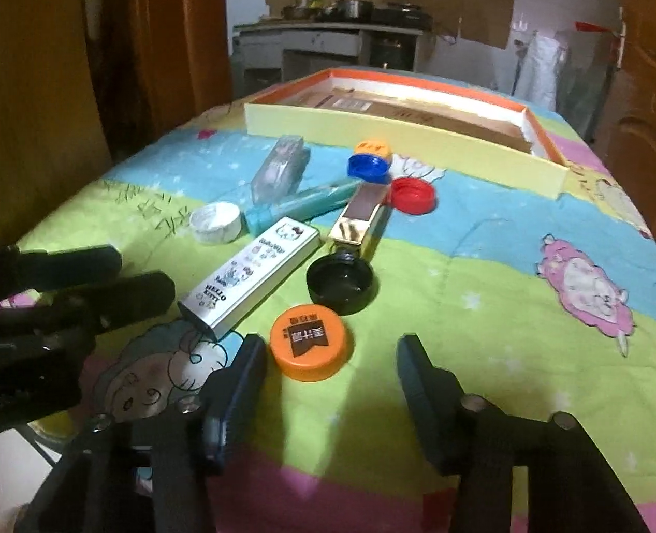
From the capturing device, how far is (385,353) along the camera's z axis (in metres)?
0.12

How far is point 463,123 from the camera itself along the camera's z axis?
1.064ft

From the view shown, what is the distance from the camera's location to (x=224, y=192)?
0.21 meters

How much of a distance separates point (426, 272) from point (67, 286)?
0.19 metres

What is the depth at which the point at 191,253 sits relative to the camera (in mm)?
168

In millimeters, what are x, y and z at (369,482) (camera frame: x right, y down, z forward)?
(13, 72, 88)

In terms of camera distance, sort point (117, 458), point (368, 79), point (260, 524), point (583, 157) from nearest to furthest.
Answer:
1. point (117, 458)
2. point (260, 524)
3. point (583, 157)
4. point (368, 79)

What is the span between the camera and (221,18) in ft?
1.01

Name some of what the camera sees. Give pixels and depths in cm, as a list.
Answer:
- orange cap [312, 342]: 11.6 cm

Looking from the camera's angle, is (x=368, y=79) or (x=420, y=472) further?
(x=368, y=79)

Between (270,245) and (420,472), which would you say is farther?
(270,245)

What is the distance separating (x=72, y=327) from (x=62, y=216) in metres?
0.20

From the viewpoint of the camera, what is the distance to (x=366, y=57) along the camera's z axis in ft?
5.07

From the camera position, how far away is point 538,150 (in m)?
0.27

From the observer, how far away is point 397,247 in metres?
0.17

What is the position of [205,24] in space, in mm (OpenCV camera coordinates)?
(-155, -300, 292)

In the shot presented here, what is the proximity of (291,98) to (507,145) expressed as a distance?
0.836 ft

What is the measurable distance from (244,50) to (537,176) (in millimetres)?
2142
